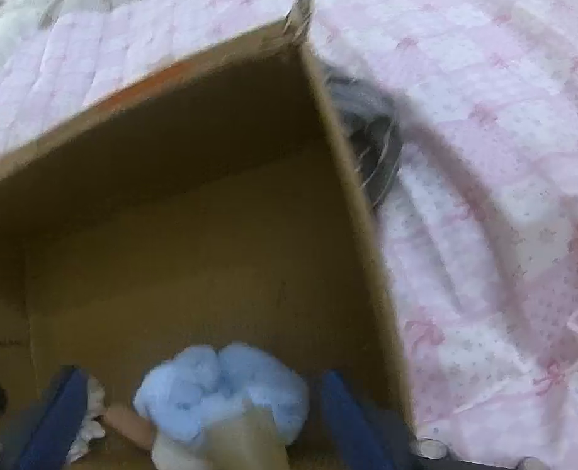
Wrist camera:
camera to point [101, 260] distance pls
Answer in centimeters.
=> 25.7cm
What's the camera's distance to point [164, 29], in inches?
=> 21.2in
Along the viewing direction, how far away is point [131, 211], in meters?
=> 0.257m
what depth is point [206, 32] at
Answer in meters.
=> 0.471m
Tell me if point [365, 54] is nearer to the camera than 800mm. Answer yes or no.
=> yes
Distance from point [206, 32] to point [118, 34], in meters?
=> 0.310m
